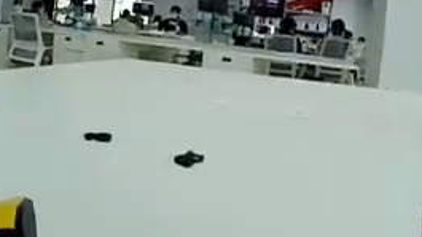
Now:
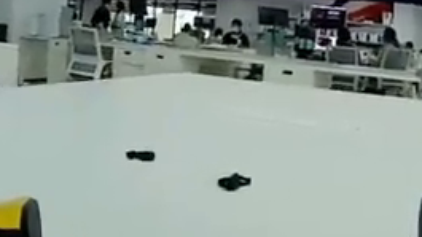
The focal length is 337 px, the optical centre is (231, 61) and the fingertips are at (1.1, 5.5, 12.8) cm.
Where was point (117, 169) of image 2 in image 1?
[77, 151]
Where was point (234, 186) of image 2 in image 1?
[189, 163]
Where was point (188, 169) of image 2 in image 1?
[147, 150]
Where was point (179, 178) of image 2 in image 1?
[139, 161]
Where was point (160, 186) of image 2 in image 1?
[122, 170]
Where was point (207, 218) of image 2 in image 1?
[172, 202]
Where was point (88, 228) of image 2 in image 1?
[62, 207]
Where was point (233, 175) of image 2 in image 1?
[187, 153]
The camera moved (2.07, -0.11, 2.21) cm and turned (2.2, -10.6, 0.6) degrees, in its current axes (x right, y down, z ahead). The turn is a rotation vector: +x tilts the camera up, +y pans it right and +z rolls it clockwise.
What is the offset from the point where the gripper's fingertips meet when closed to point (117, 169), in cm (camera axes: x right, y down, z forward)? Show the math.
Match in image 1: (77, 151)
Lens distortion: too large to triangulate
Estimated depth ≈ 33.4 cm
Right of the camera ≈ -12.3 cm
Down from the camera ≈ 11.6 cm
From the fingertips = (right, down, depth) - fingertips = (-12.3, 11.6, 33.4) - (1.1, 5.5, 12.8) = (-13.4, 6.1, 20.6) cm
Is that point where the fingertips would close? no
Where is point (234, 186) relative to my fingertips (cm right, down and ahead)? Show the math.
Match in image 1: (189, 163)
Lens distortion: too large to triangulate
Estimated depth ≈ 32.1 cm
Right of the camera ≈ 0.3 cm
Down from the camera ≈ 12.6 cm
From the fingertips = (right, down, depth) - fingertips = (0.3, 12.6, 32.1) - (1.1, 5.5, 12.8) = (-0.8, 7.1, 19.3) cm
Is that point where the fingertips would close? no
